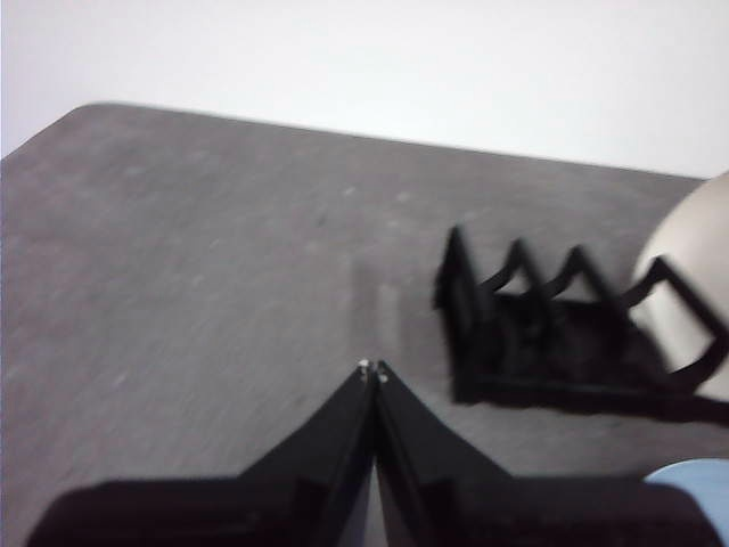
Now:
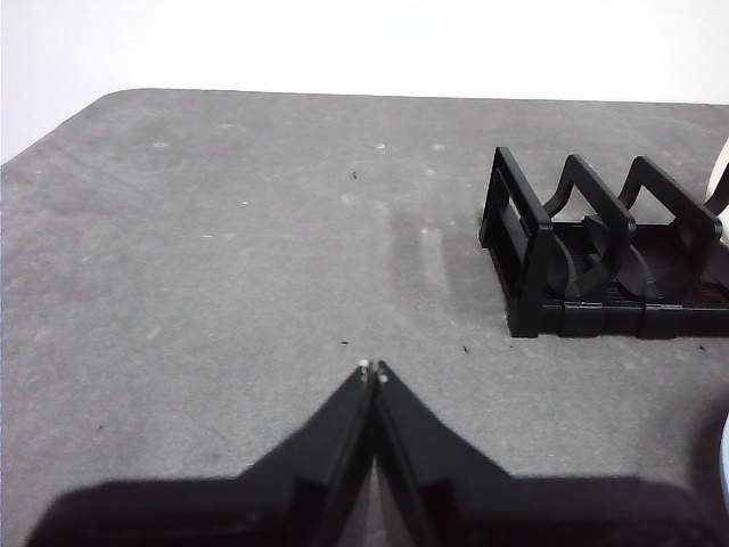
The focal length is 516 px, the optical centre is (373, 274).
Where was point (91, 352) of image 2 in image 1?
[59, 396]
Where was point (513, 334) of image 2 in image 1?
[455, 400]
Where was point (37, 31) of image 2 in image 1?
[15, 36]
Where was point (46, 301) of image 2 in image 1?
[15, 338]
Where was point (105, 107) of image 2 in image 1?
[79, 121]
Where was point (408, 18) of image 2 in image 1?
[385, 67]
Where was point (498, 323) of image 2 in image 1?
[443, 388]
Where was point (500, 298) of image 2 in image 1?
[447, 362]
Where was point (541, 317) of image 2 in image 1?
[479, 387]
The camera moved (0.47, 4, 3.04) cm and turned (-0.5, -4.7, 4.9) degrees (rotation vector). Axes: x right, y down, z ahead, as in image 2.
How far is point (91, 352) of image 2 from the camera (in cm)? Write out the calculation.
Same point in image 1: (59, 396)
Lens distortion: small
Without the rotation = (59, 396) rotated by (0.5, 4.7, -4.9) degrees = (126, 409)
Parallax in y = 409 - 352 = 57 px
Pixels from centre = 409 - 274 = 135 px
Depth = (focal length · move down - pixels from centre · move ahead) / parallax = (516 · 4 - 135 · 3.04) / 57 = (2064 - 410.4) / 57 = 1653.6 / 57 = 29.0 cm
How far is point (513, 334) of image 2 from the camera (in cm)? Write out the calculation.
Same point in image 1: (455, 400)
Lens distortion: small
Without the rotation = (455, 400) rotated by (0.5, 4.7, -4.9) degrees = (509, 388)
Parallax in y = 388 - 334 = 54 px
Pixels from centre = 388 - 274 = 114 px
Depth = (focal length · move down - pixels from centre · move ahead) / parallax = (516 · 4 - 114 · 3.04) / 54 = (2064 - 346.56) / 54 = 1717.44 / 54 = 31.8 cm
